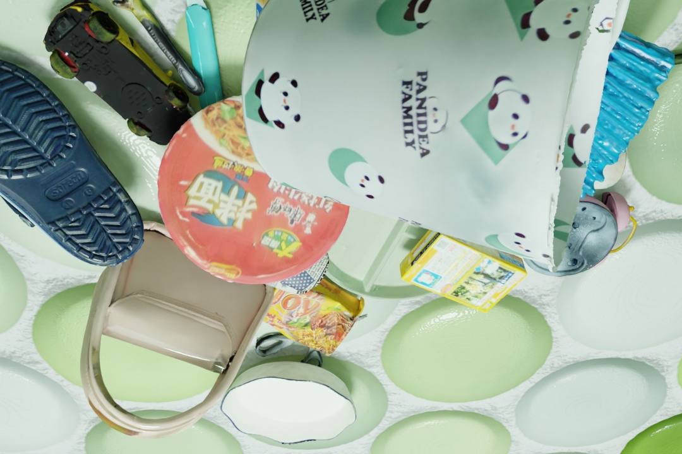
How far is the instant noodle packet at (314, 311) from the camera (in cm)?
78.3
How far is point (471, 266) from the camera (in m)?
0.72
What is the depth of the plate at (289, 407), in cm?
90.4
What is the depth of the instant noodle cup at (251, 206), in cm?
61.3
